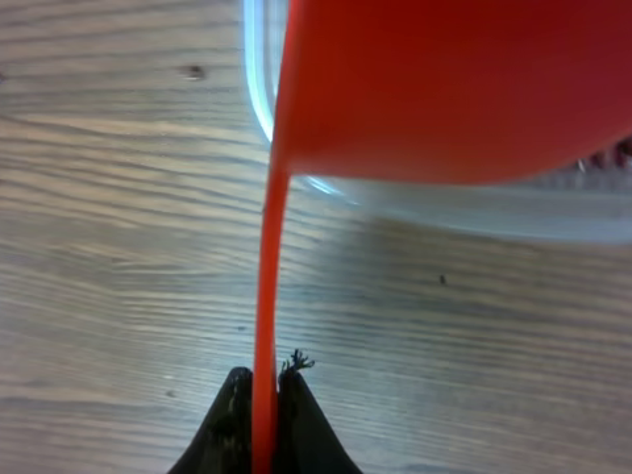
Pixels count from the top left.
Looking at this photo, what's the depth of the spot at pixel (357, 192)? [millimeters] 194 millimeters, roughly.
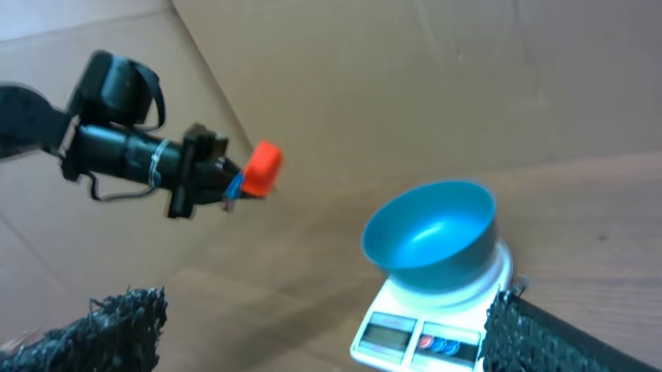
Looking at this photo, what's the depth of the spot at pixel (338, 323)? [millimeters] 477 millimeters, roughly.
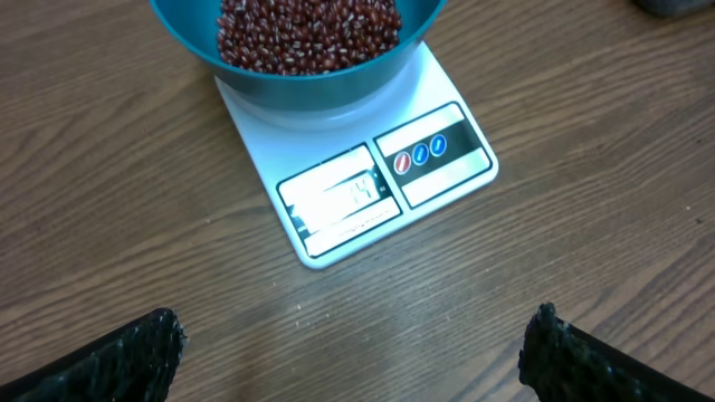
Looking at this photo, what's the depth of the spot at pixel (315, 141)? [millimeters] 248 millimeters, roughly.
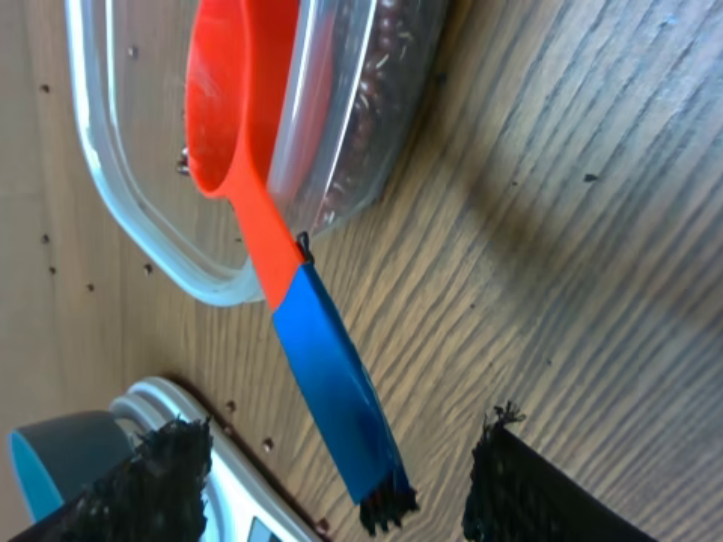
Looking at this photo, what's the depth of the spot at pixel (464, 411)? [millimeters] 195 millimeters, roughly.
